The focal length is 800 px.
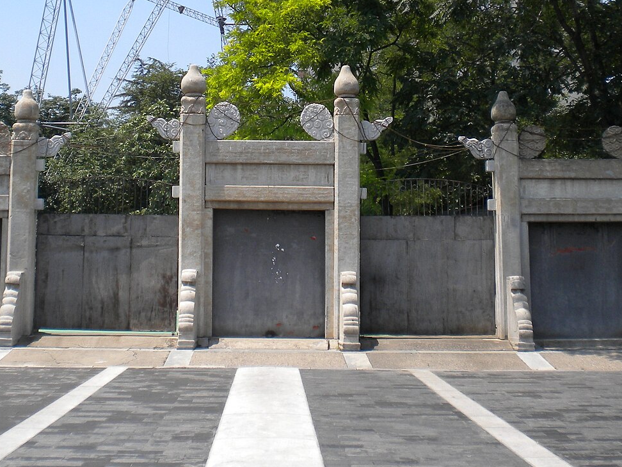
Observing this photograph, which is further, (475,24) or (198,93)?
(475,24)

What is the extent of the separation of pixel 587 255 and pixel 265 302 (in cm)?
548

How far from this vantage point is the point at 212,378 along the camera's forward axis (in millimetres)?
10882

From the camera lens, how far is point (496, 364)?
12490 millimetres

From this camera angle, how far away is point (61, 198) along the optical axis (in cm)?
1774

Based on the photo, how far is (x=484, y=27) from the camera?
18.1 meters

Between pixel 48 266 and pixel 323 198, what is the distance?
4.79 metres

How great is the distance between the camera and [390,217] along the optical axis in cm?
1359

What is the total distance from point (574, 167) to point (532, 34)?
4.90 m

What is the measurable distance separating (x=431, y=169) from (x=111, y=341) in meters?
9.49

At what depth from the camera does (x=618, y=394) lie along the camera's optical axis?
10.3 meters

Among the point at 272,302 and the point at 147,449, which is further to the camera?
the point at 272,302

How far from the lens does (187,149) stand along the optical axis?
12945mm

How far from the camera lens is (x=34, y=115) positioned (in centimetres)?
1322

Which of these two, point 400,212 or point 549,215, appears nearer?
point 549,215

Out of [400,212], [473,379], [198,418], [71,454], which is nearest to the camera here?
[71,454]

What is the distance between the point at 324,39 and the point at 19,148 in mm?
8467

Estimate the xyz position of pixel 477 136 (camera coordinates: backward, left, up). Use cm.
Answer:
(-1777, -364, 214)

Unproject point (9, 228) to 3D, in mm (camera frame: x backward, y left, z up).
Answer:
(-12877, 4938, 78)

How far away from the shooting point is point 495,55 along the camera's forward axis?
57.3ft

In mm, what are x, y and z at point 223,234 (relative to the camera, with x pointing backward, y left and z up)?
(-13276, 1461, -9)

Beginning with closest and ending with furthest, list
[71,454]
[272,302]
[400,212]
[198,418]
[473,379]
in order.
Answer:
[71,454] < [198,418] < [473,379] < [272,302] < [400,212]

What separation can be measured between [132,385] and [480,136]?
10463 millimetres
